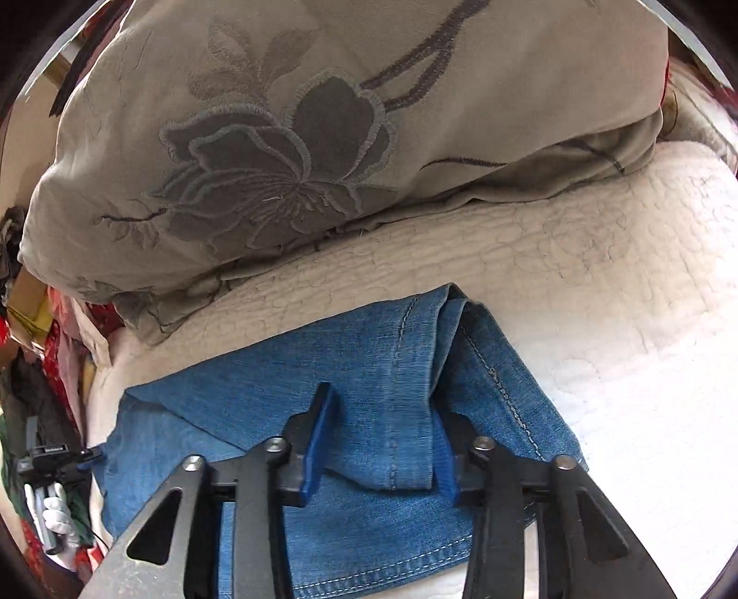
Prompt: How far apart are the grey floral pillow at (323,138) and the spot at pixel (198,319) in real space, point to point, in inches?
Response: 8.4

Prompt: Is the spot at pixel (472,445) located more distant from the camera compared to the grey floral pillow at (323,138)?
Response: no

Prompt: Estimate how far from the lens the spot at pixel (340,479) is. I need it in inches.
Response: 4.3

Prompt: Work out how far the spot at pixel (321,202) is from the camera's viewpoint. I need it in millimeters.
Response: 146

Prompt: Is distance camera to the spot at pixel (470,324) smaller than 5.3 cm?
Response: no

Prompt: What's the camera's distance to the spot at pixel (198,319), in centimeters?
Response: 23.5

